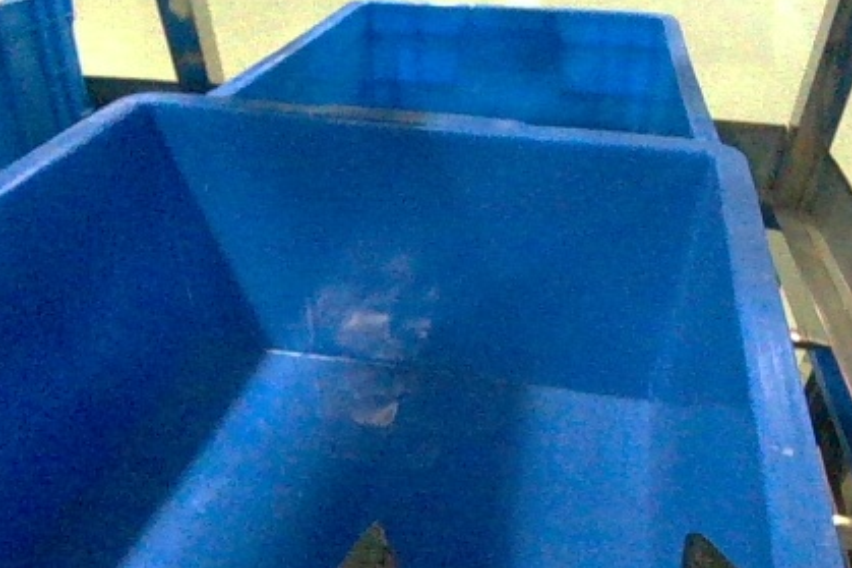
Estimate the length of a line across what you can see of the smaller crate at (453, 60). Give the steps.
True size ≈ 32.8 cm
Edges: (285, 48), (694, 78)
Size in pixels = √((694 - 285)² + (78 - 48)²) = 410 px
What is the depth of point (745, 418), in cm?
26.8
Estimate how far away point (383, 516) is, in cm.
44.5
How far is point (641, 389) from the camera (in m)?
0.523
